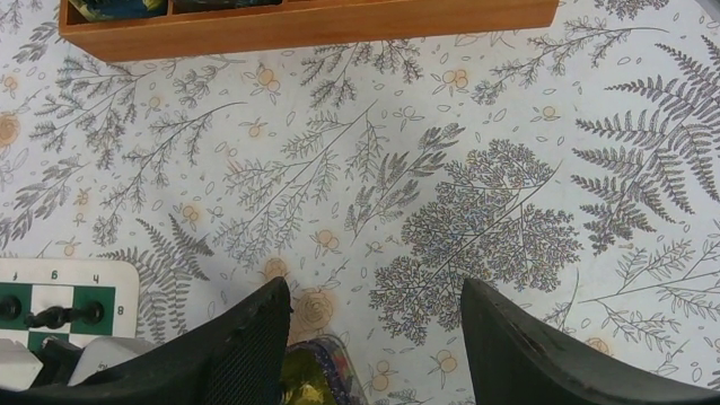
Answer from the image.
Along the gripper's pointing direction, the orange wooden tray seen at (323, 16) lies ahead of the fingertips by 9.2 inches.
With respect to the fingers, the orange wooden tray is located on the left.
